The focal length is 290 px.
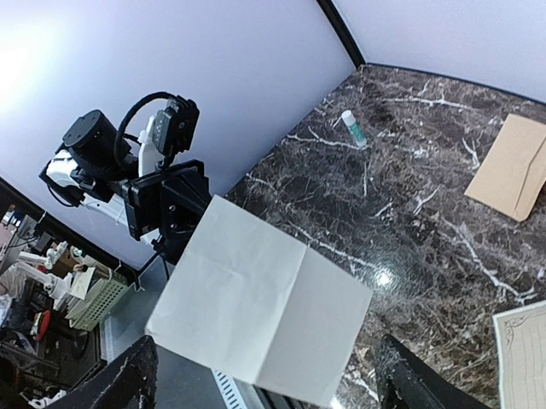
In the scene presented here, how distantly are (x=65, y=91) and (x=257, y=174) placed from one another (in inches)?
21.91

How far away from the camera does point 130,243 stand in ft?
2.71

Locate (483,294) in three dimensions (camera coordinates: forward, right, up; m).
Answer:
(0.311, 0.299, -0.122)

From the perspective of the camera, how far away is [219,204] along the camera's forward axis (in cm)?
25.2

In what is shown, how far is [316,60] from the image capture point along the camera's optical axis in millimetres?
813

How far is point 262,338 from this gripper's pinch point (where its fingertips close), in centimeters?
14.5

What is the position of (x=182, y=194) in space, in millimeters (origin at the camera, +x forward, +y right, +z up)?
(268, -78, 10)

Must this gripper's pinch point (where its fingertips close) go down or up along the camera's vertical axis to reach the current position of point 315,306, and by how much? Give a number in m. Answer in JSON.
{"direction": "down", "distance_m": 0.040}

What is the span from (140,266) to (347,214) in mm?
675

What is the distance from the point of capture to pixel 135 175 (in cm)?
31.8

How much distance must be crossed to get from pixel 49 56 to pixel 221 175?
1.905 ft

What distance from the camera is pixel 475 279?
1.082 ft

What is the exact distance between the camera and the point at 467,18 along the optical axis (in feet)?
1.36

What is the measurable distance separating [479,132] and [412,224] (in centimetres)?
23.9

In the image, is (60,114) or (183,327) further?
(60,114)

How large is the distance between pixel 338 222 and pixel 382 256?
0.12 meters

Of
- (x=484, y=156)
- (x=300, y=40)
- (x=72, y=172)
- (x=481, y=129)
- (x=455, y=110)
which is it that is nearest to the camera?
(x=72, y=172)

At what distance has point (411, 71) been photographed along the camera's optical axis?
66.4 centimetres

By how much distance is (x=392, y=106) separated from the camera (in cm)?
63.2

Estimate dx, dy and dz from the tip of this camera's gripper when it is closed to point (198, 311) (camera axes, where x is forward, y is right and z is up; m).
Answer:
(0.128, -0.054, -0.034)

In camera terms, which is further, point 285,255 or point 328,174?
point 328,174

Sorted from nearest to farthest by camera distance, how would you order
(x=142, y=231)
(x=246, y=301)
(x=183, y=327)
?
(x=183, y=327), (x=246, y=301), (x=142, y=231)

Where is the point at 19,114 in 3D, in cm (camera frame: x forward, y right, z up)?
(52.5, -61.2, 22.5)

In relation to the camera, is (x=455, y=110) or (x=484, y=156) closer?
(x=484, y=156)

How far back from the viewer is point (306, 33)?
761mm

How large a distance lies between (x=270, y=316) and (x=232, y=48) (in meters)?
0.69

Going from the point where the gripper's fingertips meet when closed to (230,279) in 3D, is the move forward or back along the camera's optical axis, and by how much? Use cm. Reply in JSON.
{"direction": "forward", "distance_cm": 14.5}
